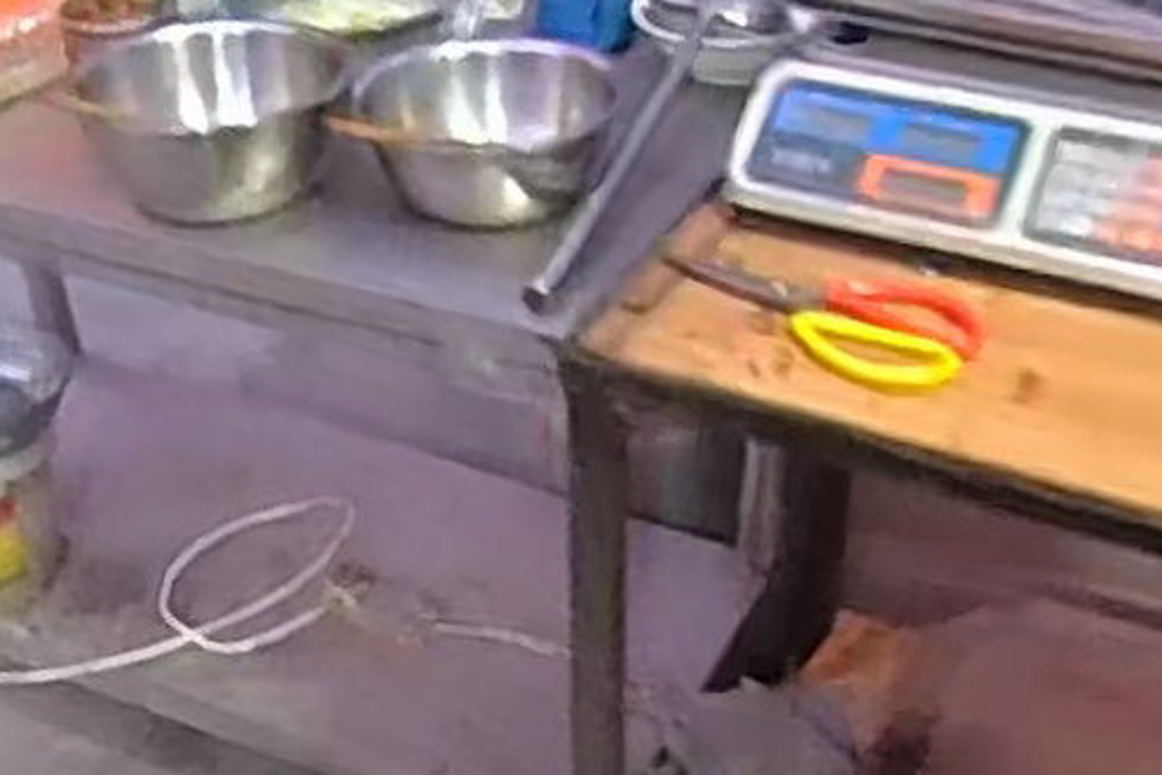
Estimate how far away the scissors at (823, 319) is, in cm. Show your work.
Edge pixels: (671, 268), (969, 305)
True size across the view ≈ 17.5 cm
Size in pixels = √((969 − 671)² + (305 − 268)²) = 300 px
Focal length ≈ 1590 px
Distance from the camera = focal length × true size ÷ size in pixels = 1590 × 17.5 ÷ 300 = 92.8 cm
